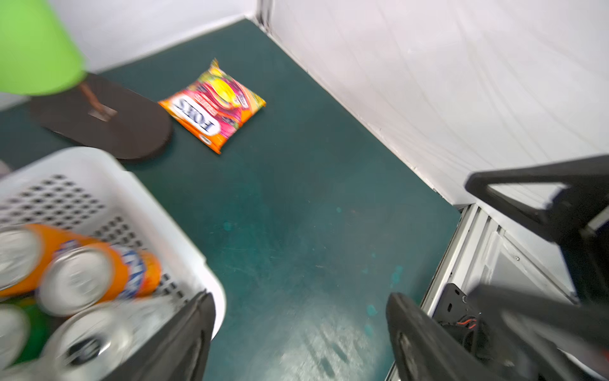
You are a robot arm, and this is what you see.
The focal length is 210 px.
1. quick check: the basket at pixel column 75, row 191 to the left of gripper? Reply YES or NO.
YES.
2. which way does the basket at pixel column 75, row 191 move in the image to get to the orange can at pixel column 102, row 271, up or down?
down
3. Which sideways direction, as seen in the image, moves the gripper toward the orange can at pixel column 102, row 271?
left
